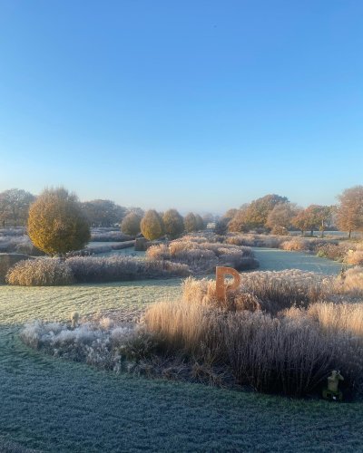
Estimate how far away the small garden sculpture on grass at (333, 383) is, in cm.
351.6
